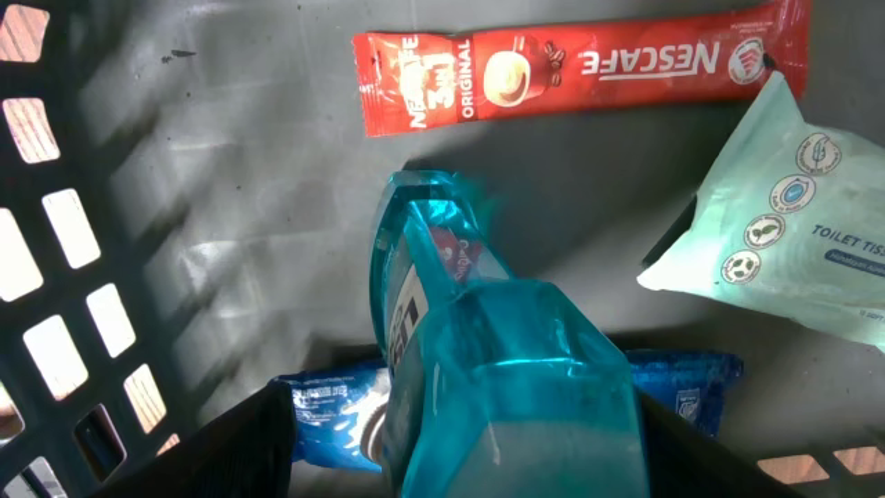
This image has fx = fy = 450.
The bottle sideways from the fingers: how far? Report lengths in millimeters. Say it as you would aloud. Ten millimetres to the right.
